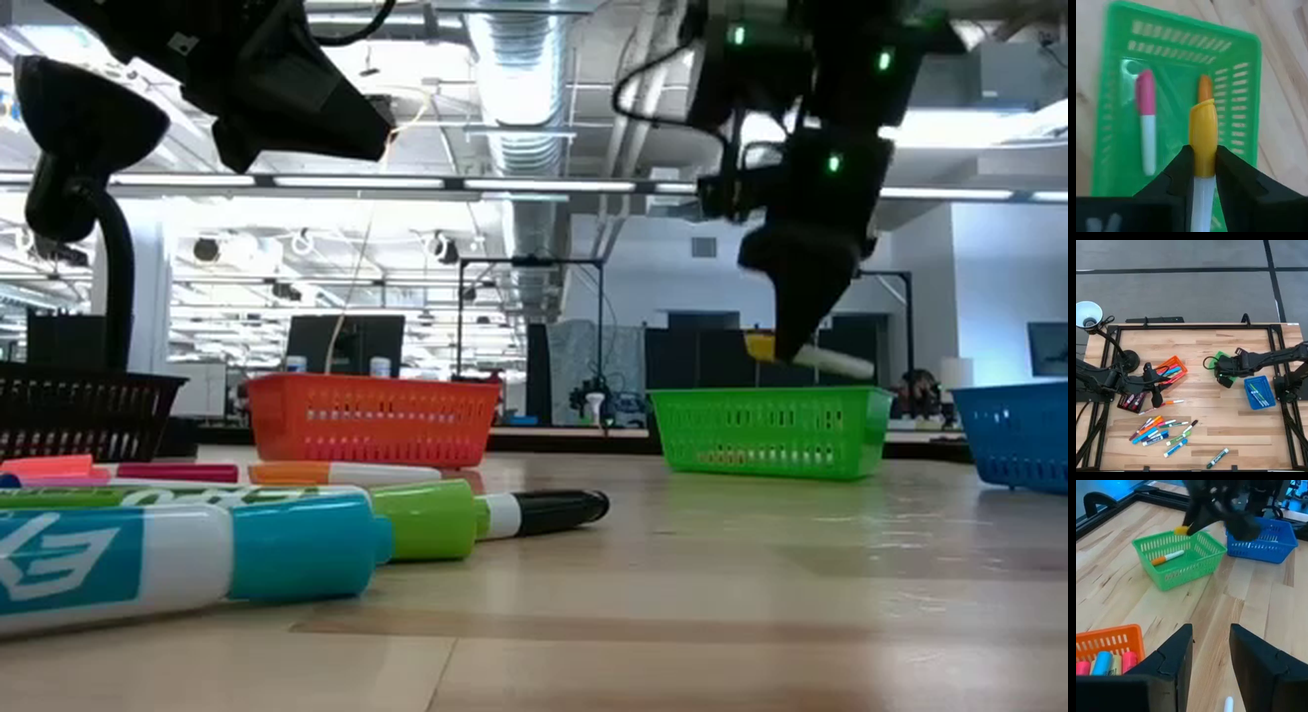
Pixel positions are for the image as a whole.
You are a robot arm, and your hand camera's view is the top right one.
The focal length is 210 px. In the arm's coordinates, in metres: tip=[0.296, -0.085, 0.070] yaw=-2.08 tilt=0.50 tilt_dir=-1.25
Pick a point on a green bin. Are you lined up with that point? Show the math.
Green bin: at (1177, 97)
Where the gripper would land: (1163, 137)
Gap right in the picture ≈ 0.014 m
Gap up in the picture ≈ 0.037 m
Picture right, in the arm's axes = (cos(yaw), sin(yaw)) = (cos(-2.08), sin(-2.08)) = (-0.487, -0.873)
Picture up, in the arm's axes = (-sin(yaw), cos(yaw)) = (0.873, -0.487)
Move = gap right · picture right + gap up · picture up = 0.014 · (-0.487, -0.873) + 0.037 · (0.873, -0.487) = (0.025, -0.030) m
Goal = tip + move = (0.296, -0.085) + (0.025, -0.030) = (0.321, -0.115) m
Distance to move = √(0.025² + (-0.030)²) = 0.039 m
Lined up (within 0.02 m)? 0.039 ≥ 0.02, so no
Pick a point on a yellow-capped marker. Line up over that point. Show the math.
Yellow-capped marker: at (1203, 139)
Where the gripper would land: (1163, 137)
Gap right in the picture ≈ -0.006 m, ignoring height (the point only appears right of the landing spot because of the viewpoint)
Gap up in the picture ≈ 0.009 m
Picture right, in the arm's axes = (cos(yaw), sin(yaw)) = (cos(-2.08), sin(-2.08)) = (-0.487, -0.873)
Picture up, in the arm's axes = (-sin(yaw), cos(yaw)) = (0.873, -0.487)
Move = gap right · picture right + gap up · picture up = -0.006 · (-0.487, -0.873) + 0.009 · (0.873, -0.487) = (0.011, 0.001) m
Goal = tip + move = (0.296, -0.085) + (0.011, 0.001) = (0.307, -0.084) m
Distance to move = √(0.011² + 0.001²) = 0.011 m
Already lined up (within 0.02 m)? 0.011 < 0.02, so yes
